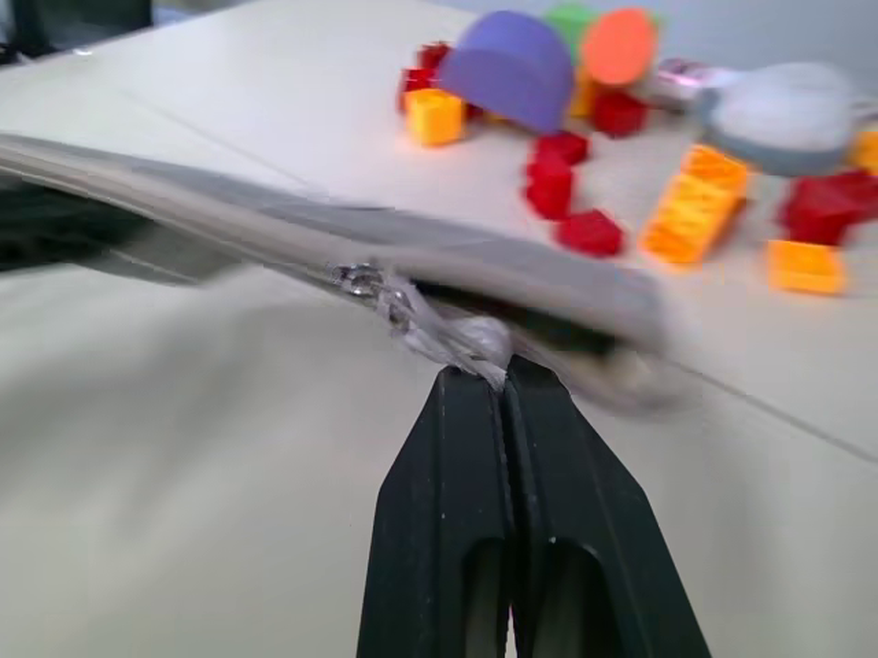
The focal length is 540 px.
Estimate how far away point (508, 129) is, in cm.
43.0
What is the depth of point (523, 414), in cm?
7.2
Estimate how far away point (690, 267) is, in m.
0.305
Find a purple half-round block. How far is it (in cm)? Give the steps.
Pixel: (511, 67)
Edge pixels: (459, 42), (573, 90)
Apparent size = √((573 − 459)² + (90 − 42)²) = 124 px
Actual size ≈ 8.8 cm
Depth = focal length × actual size ÷ apparent size = 540 × 8.8 ÷ 124 = 38.3 cm
